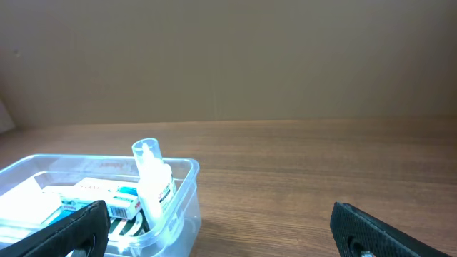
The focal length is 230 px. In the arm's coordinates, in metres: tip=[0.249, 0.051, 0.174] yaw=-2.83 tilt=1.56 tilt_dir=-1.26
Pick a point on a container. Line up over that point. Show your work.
Container: at (41, 170)
Spot straight below the gripper: below the picture
Offset right in the picture ≈ -0.336 m
Offset up in the picture ≈ 0.250 m
Picture right, in the arm's axes = (cos(yaw), sin(yaw)) = (cos(-2.83), sin(-2.83)) = (-0.952, -0.307)
Picture up, in the arm's axes = (-sin(yaw), cos(yaw)) = (0.307, -0.952)
Move = offset right × picture right + offset up × picture up = -0.336 × (-0.952, -0.307) + 0.250 × (0.307, -0.952) = (0.397, -0.135) m
New position = tip + move = (0.249, 0.051) + (0.397, -0.135) = (0.646, -0.084) m
Distance to move = √(0.397² + (-0.135)²) = 0.419 m
Lined up before the move (within 0.02 m)? 0.419 ≥ 0.02, so no
